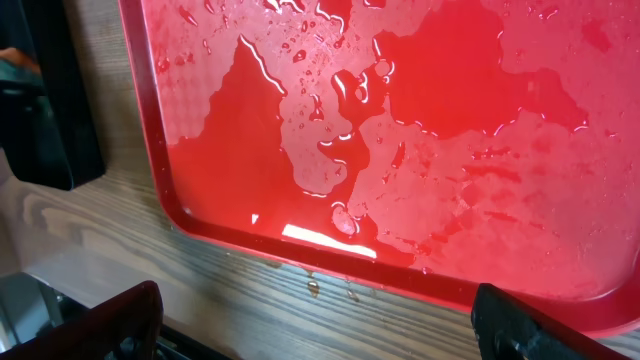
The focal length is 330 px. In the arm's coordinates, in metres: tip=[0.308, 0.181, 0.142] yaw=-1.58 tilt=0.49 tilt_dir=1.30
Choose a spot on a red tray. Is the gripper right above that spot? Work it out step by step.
Red tray: pixel (394, 146)
Where the gripper would land: (420, 171)
Error right in the picture ≈ -0.018 m
Error up in the picture ≈ 0.016 m
Picture right, in the arm's axes = (cos(yaw), sin(yaw)) = (cos(-1.58), sin(-1.58)) = (-0.009, -1.000)
Picture up, in the arm's axes = (-sin(yaw), cos(yaw)) = (1.000, -0.009)
Move = error right × picture right + error up × picture up = -0.018 × (-0.009, -1.000) + 0.016 × (1.000, -0.009) = (0.016, 0.018) m
Goal = tip + move = (0.308, 0.181) + (0.016, 0.018) = (0.324, 0.199) m
Distance to move = √(0.016² + 0.018²) = 0.024 m
Lined up (within 0.02 m)? 0.024 ≥ 0.02, so no
